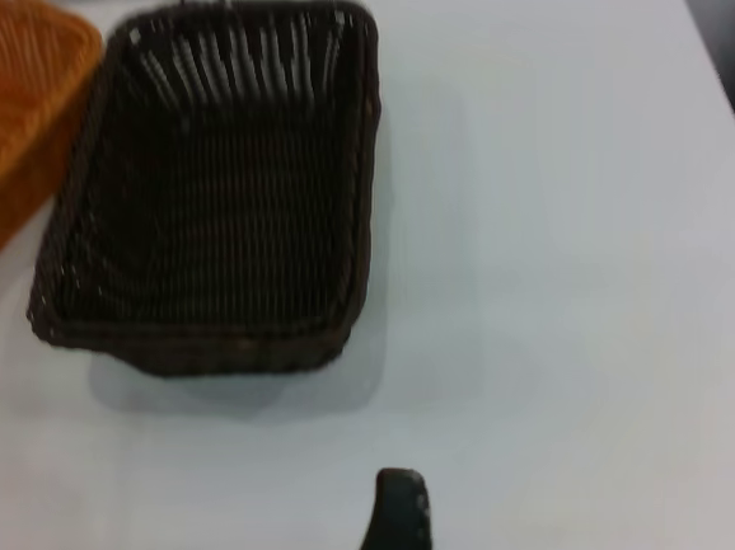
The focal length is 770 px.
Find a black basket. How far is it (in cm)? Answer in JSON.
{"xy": [215, 192], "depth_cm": 61.2}
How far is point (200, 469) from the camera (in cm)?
50.0
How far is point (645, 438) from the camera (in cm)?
47.6
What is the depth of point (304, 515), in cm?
47.8
